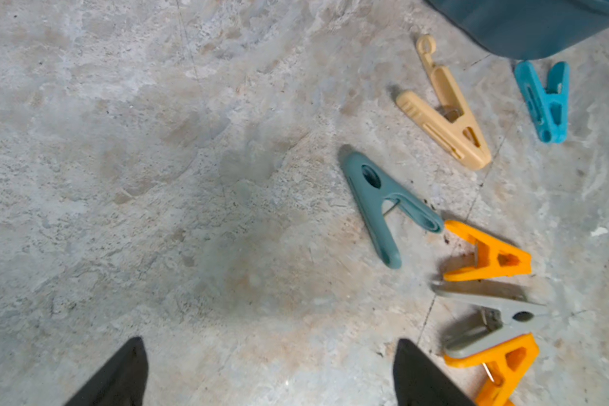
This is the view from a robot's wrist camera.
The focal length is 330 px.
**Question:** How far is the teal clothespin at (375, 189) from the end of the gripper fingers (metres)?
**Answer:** 0.096 metres

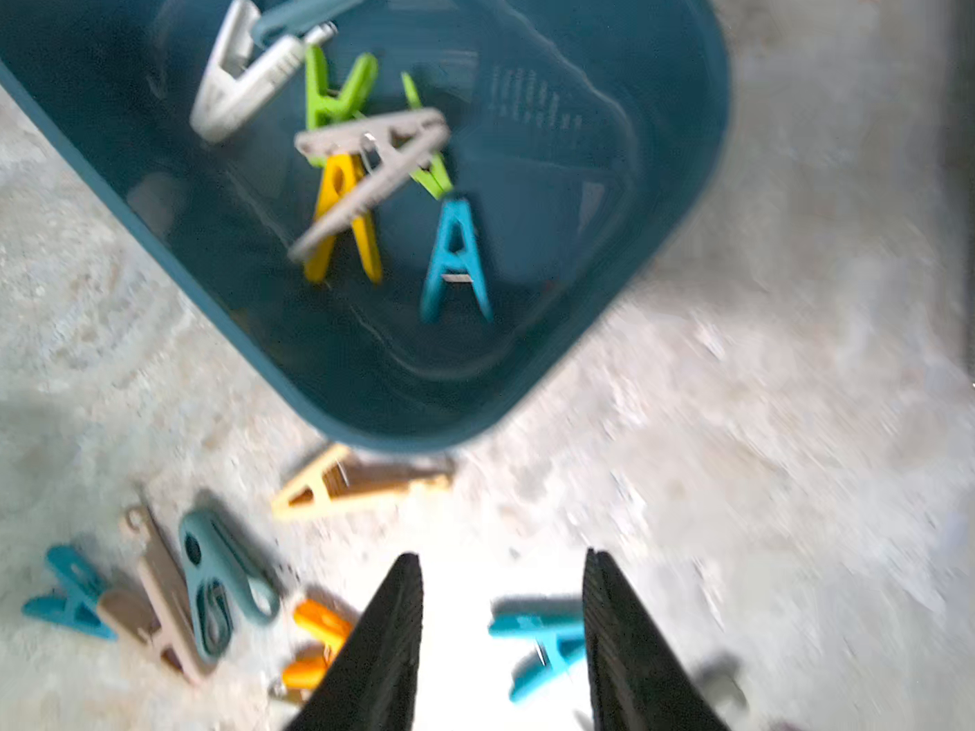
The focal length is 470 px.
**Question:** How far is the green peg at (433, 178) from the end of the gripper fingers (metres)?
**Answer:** 0.145 metres

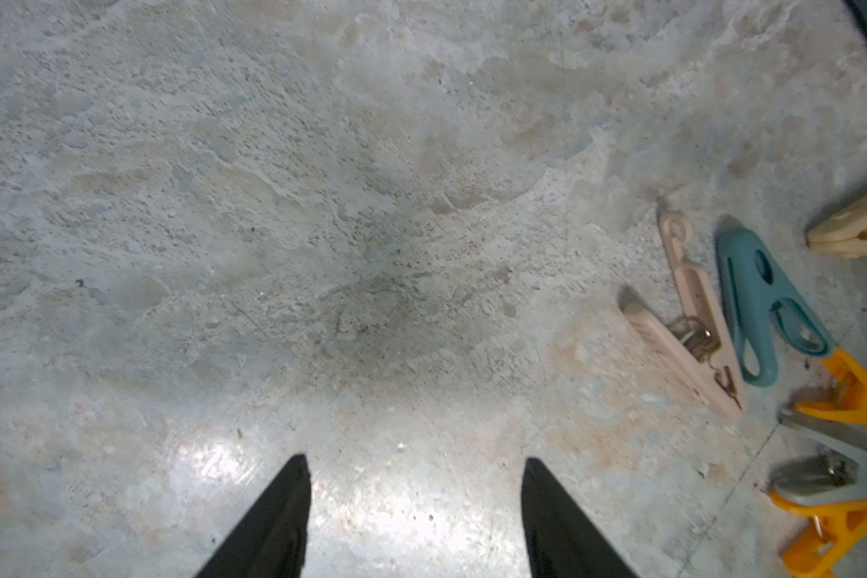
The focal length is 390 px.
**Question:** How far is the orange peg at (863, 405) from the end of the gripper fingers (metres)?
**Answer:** 0.199 metres

